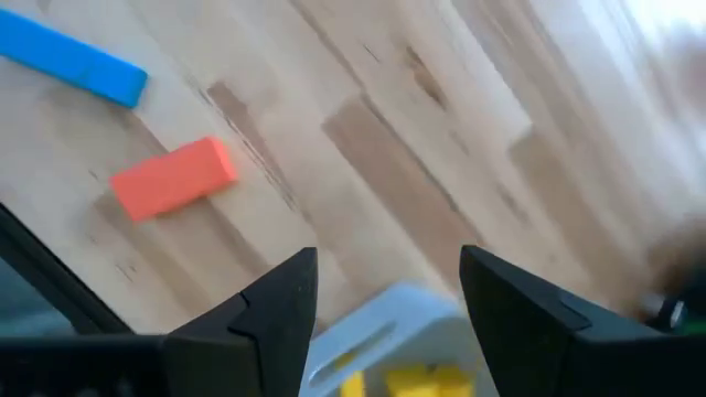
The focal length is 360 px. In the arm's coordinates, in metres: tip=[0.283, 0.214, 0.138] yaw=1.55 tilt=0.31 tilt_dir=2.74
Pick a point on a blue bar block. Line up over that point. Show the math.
Blue bar block: at (35, 45)
Going straight down, the gripper lands at: (350, 209)
Offset right in the image ≈ -0.183 m
Offset up in the image ≈ 0.097 m
Image right, in the arm's axes = (cos(yaw), sin(yaw)) = (cos(1.55), sin(1.55)) = (0.021, 1.000)
Image up, in the arm's axes = (-sin(yaw), cos(yaw)) = (-1.000, 0.021)
Move = offset right * image right + offset up * image up = -0.183 * (0.021, 1.000) + 0.097 * (-1.000, 0.021) = (-0.101, -0.181) m
Goal = tip + move = (0.283, 0.214) + (-0.101, -0.181) = (0.182, 0.033) m
Distance to move = sqrt((-0.101)^2 + (-0.181)^2) = 0.207 m
Lined up to begin with (within 0.02 m)? 0.207 >= 0.02, so no
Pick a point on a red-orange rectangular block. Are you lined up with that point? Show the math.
Red-orange rectangular block: at (174, 178)
Going straight down, the gripper lands at: (350, 209)
Offset right in the image ≈ -0.105 m
Offset up in the image ≈ 0.023 m
Image right, in the arm's axes = (cos(yaw), sin(yaw)) = (cos(1.55), sin(1.55)) = (0.021, 1.000)
Image up, in the arm's axes = (-sin(yaw), cos(yaw)) = (-1.000, 0.021)
Move = offset right * image right + offset up * image up = -0.105 * (0.021, 1.000) + 0.023 * (-1.000, 0.021) = (-0.025, -0.105) m
Goal = tip + move = (0.283, 0.214) + (-0.025, -0.105) = (0.258, 0.109) m
Distance to move = sqrt((-0.025)^2 + (-0.105)^2) = 0.108 m
Lined up (within 0.02 m)? 0.108 >= 0.02, so no
